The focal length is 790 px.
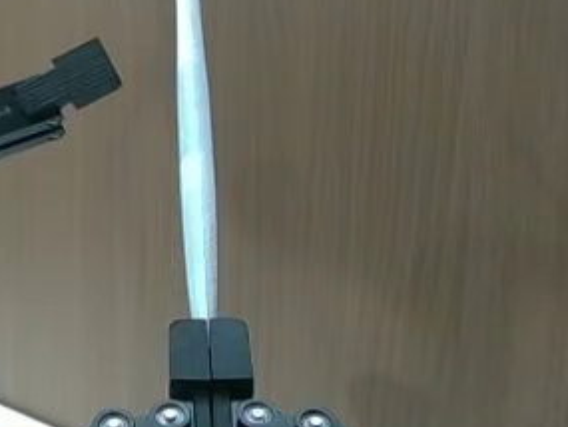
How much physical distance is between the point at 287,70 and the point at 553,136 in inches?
5.65

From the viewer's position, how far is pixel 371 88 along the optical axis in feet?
1.408

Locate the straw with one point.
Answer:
[196, 148]

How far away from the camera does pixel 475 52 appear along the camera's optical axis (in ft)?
1.314

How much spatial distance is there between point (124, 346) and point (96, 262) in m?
0.062

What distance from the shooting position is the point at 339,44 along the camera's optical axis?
43.3 cm

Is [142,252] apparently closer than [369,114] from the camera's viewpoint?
No

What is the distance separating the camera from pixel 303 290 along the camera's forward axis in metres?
0.473

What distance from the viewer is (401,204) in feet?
1.426

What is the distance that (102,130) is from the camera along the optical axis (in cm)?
52.3

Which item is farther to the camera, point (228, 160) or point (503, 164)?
point (228, 160)

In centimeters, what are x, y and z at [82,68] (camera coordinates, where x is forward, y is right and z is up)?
(25.3, -6.7, 4.8)

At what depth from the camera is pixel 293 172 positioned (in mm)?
461

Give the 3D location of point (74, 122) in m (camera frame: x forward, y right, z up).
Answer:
(0.533, -0.147, 0.064)

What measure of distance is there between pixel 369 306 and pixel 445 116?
0.375 feet

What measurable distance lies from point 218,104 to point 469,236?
0.164 meters

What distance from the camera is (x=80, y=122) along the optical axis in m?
0.530

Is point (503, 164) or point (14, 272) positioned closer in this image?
point (503, 164)
